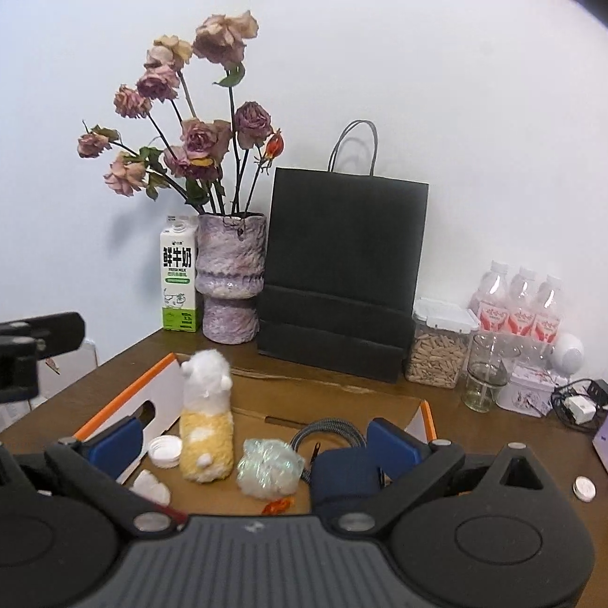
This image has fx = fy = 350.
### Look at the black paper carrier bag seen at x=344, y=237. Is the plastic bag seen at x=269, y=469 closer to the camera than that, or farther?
closer

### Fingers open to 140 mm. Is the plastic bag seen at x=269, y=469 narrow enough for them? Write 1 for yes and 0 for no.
1

